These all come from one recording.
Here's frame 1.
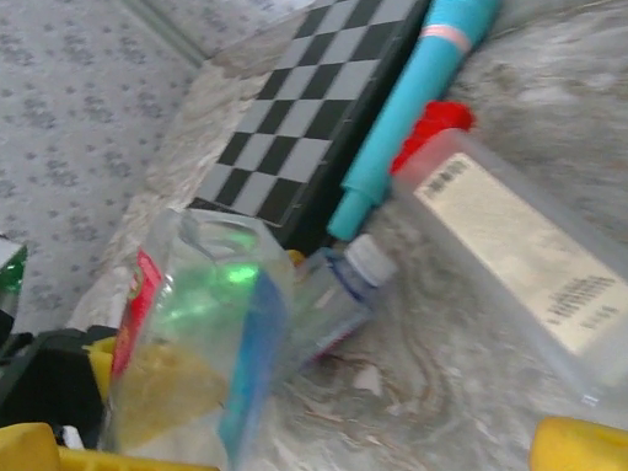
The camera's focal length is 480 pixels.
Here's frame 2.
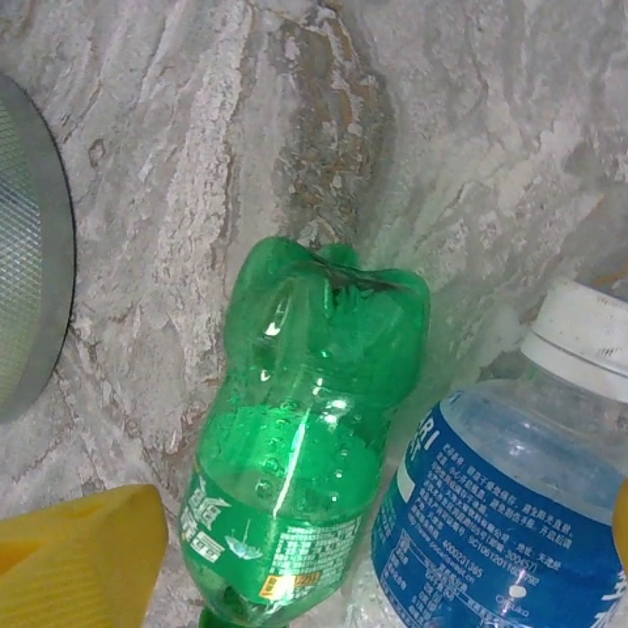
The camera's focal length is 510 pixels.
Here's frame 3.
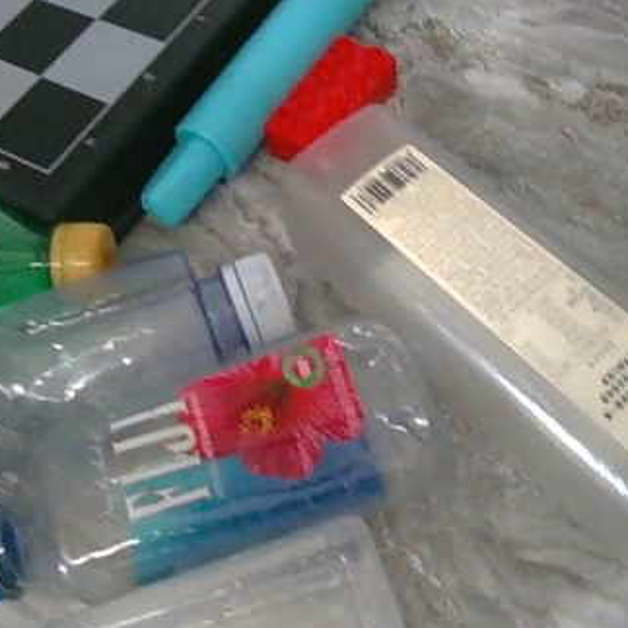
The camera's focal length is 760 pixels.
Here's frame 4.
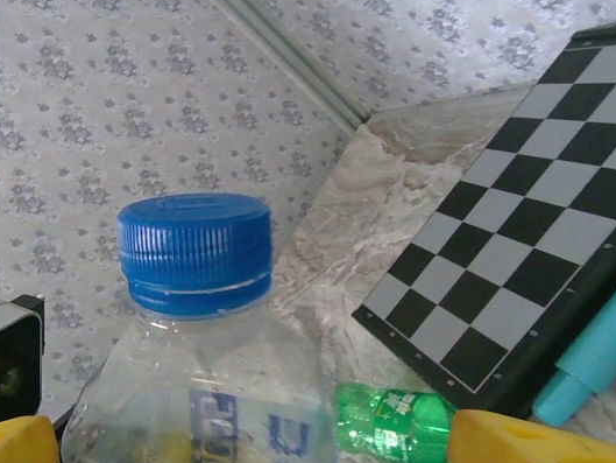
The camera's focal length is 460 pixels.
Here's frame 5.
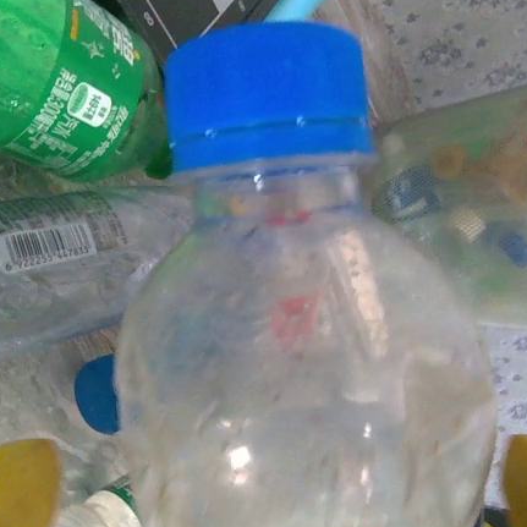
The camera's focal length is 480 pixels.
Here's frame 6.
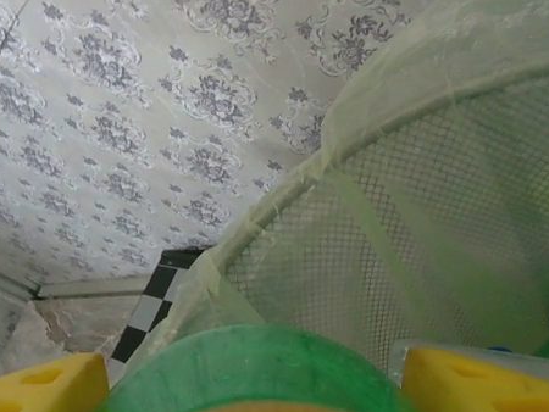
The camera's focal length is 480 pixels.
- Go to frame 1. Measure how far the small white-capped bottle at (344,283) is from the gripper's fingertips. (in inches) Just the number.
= 8.1
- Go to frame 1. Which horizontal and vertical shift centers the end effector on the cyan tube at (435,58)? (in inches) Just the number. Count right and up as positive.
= +4.3, +2.3
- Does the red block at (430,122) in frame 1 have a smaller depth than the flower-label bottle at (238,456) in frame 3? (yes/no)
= no
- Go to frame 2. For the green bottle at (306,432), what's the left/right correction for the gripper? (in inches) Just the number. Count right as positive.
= -0.9
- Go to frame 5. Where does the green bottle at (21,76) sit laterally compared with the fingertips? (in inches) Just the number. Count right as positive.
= -2.9
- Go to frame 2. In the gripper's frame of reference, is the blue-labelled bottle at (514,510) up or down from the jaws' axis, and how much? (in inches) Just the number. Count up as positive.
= -0.4
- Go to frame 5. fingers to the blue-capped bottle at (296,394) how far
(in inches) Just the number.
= 0.8
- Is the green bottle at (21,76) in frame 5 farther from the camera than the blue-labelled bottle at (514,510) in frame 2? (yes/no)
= yes
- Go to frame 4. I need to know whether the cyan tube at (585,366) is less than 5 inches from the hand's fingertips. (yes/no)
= no
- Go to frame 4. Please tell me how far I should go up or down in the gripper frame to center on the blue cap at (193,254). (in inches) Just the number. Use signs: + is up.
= +1.4
